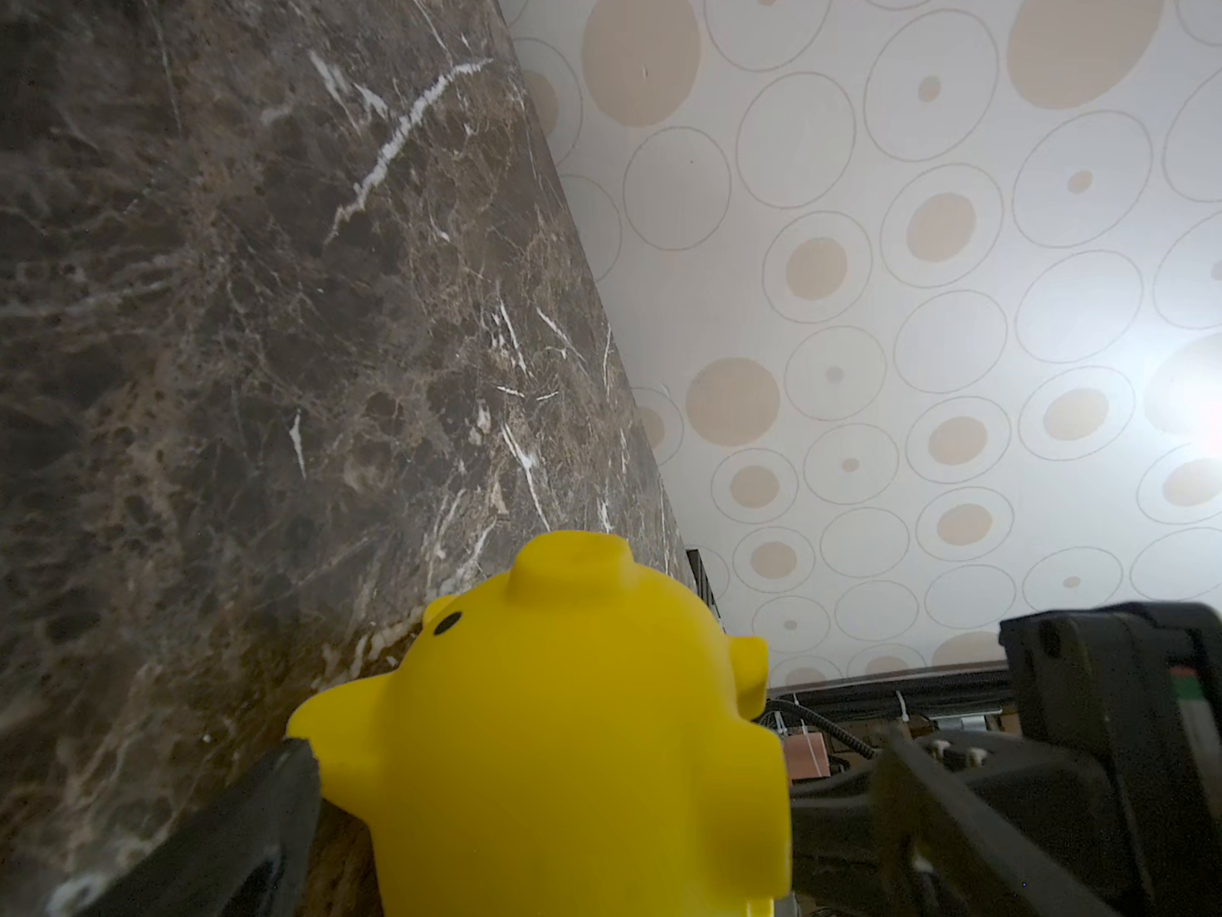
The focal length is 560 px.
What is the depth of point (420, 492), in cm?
20.2
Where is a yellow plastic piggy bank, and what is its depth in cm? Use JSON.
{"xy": [558, 769], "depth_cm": 10.3}
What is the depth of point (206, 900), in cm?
6.8
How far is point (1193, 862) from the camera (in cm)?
10.0
